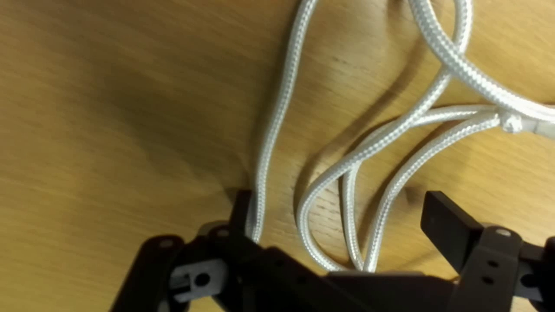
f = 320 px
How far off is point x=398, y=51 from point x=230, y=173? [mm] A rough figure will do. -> 95
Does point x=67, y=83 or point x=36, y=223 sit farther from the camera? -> point x=36, y=223
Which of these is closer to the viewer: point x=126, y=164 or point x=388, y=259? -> point x=126, y=164
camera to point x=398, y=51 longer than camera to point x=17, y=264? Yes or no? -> No
